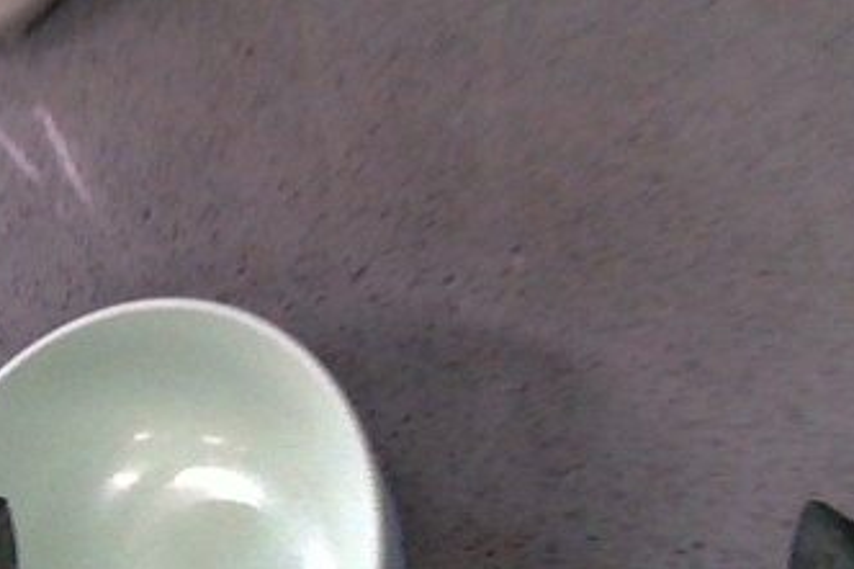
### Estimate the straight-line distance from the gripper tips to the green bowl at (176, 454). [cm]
approximately 20.3 cm

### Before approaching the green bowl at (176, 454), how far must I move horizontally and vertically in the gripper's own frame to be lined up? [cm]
left: 4.4 cm, then down: 11.9 cm

